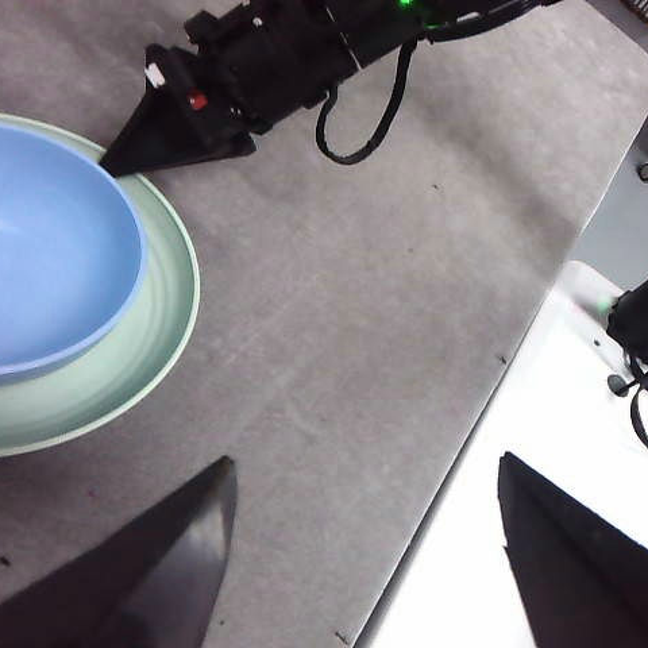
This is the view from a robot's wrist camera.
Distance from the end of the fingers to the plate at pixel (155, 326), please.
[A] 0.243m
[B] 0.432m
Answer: A
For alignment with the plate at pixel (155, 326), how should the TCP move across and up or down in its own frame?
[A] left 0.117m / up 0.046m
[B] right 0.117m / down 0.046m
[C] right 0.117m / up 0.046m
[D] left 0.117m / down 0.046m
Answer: D
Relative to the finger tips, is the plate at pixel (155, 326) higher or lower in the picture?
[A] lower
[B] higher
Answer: B
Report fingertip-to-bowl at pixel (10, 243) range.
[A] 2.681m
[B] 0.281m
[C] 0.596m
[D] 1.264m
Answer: B
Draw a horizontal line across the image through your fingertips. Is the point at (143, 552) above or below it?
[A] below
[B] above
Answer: A
